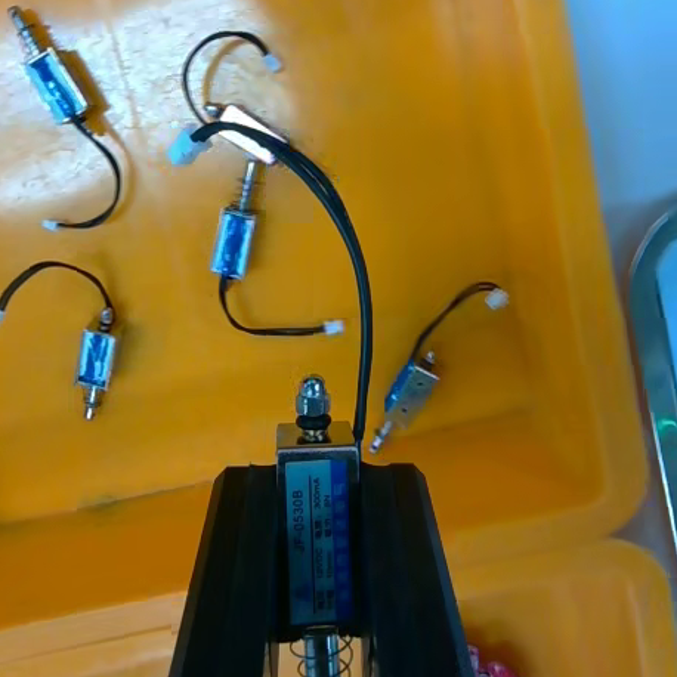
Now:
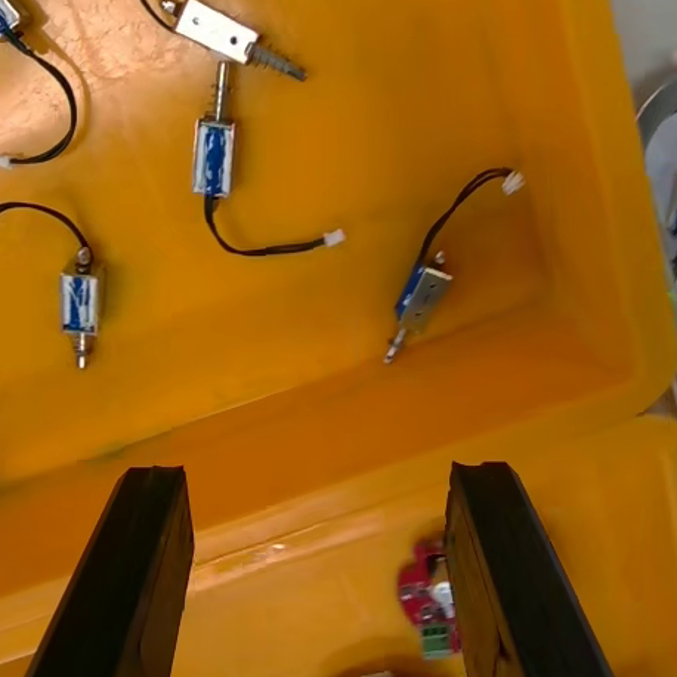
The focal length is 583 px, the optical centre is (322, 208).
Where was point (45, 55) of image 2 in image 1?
[101, 138]
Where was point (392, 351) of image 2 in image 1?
[377, 441]
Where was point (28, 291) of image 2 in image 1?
[53, 342]
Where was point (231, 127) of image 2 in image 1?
[252, 218]
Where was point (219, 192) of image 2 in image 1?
[234, 274]
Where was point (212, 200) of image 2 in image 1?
[226, 280]
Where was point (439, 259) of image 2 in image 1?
[430, 359]
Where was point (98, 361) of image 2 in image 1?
[104, 414]
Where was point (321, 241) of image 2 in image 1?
[321, 329]
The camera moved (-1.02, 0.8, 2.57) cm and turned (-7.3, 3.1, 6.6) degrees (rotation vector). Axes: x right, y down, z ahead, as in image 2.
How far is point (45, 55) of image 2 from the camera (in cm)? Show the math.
Match in image 1: (101, 138)
Lens distortion: small
Corrected for the turn = (101, 138) rotated by (7.3, -3.1, -6.6) degrees = (48, 88)
Disparity in y = 88 - 55 = 33 px
Pixels from centre = 88 - 208 = -120 px
Depth = (focal length · move down - pixels from centre · move ahead) / disparity = (583 · 0.8 - (-120) · 2.57) / 33 = (466.4 - (-308.4)) / 33 = 774.8 / 33 = 23.5 cm
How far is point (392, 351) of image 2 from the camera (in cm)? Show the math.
Match in image 1: (377, 441)
Lens distortion: small
Corrected for the turn = (377, 441) rotated by (7.3, -3.1, -6.6) degrees = (365, 352)
Disparity in x = 365 - 392 = -27 px
Pixels from centre = 365 - 322 = 43 px
Depth = (focal length · move right - pixels from centre · move ahead) / disparity = (583 · (-1.02) - 43 · 2.57) / (-27) = (-594.66 - 110.51) / (-27) = -705.17 / (-27) = 26.1 cm
